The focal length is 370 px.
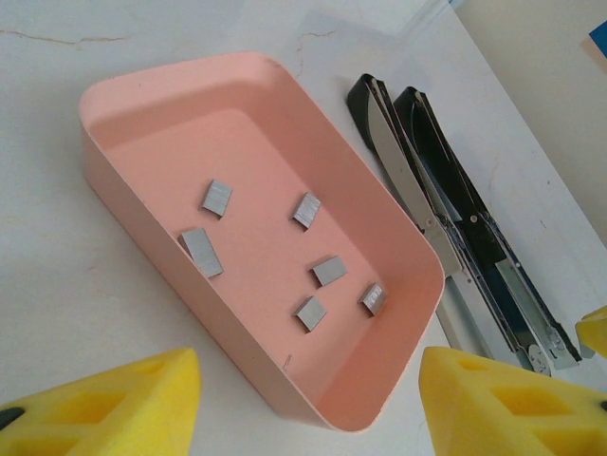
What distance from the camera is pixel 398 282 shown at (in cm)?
24.2

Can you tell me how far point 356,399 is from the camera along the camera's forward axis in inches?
6.70

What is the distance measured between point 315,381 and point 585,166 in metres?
0.654

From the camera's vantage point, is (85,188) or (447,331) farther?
(447,331)

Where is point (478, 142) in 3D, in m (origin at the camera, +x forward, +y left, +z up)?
(0.466, -0.219, 0.106)

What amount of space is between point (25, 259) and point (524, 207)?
0.493 m

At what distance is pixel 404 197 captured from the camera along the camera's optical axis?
0.971ft

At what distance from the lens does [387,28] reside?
46.6 centimetres

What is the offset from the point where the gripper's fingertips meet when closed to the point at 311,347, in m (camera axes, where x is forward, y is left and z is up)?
(0.106, -0.002, -0.029)

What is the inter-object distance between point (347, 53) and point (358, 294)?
0.260 m

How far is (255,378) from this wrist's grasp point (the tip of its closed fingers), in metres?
0.080

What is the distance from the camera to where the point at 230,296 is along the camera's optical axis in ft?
0.613

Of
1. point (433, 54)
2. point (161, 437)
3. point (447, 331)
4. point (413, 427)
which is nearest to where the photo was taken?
point (161, 437)

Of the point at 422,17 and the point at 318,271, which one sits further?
the point at 422,17

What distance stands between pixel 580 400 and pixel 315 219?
0.187 meters

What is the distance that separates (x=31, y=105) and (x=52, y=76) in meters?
0.023

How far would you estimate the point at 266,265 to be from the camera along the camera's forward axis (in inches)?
8.13

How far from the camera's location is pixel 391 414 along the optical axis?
0.211 m

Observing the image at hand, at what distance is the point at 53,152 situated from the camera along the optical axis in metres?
0.171

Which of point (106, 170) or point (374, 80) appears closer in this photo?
point (106, 170)

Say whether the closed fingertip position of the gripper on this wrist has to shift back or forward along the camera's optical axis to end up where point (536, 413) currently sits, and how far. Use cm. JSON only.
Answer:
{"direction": "back", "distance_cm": 2.3}

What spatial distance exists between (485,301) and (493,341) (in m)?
0.029

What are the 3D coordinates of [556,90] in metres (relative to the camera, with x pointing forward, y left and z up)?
(0.633, -0.433, 0.234)

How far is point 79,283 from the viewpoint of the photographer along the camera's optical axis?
0.154 meters

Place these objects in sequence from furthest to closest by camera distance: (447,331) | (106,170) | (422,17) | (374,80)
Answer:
1. (422,17)
2. (374,80)
3. (447,331)
4. (106,170)

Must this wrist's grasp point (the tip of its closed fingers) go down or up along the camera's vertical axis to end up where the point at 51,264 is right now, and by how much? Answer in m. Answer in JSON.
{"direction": "up", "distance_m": 0.020}

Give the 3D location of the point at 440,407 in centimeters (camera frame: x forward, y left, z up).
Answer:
(8.1, -3.0, -3.9)
